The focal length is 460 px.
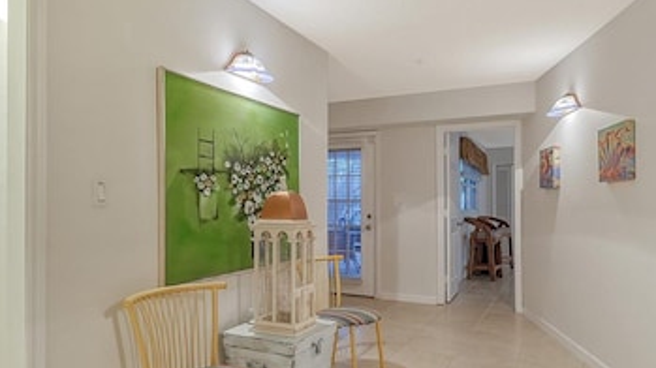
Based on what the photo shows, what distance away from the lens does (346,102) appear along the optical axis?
5976mm

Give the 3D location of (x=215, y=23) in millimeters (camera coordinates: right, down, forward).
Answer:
(-646, -904, 2670)

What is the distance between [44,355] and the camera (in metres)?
1.64

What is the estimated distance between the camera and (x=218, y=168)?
2.62 metres

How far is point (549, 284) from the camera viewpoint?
441 cm

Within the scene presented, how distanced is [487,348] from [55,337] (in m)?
3.30

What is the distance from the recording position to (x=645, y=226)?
2767 millimetres

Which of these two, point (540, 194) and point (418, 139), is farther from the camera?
point (418, 139)

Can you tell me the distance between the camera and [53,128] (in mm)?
1740

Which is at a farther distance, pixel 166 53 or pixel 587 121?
pixel 587 121

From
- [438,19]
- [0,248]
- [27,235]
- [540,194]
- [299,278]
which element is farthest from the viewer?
[540,194]

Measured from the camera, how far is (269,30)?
3206 millimetres

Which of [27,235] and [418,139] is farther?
[418,139]

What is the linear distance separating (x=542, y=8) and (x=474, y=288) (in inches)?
177

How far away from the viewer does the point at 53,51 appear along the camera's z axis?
1.76 m

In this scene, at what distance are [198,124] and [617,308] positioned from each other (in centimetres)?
293

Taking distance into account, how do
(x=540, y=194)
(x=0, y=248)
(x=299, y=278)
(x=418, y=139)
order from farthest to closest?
(x=418, y=139) → (x=540, y=194) → (x=299, y=278) → (x=0, y=248)

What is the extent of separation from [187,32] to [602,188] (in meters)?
2.94

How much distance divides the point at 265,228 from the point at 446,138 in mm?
3785

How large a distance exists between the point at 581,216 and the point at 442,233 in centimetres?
202

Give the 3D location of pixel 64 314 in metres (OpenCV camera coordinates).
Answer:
(-1.02, 0.51, 1.74)

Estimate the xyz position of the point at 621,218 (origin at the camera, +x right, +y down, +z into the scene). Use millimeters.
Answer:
(1899, 235, 3063)

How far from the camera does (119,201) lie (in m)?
2.00
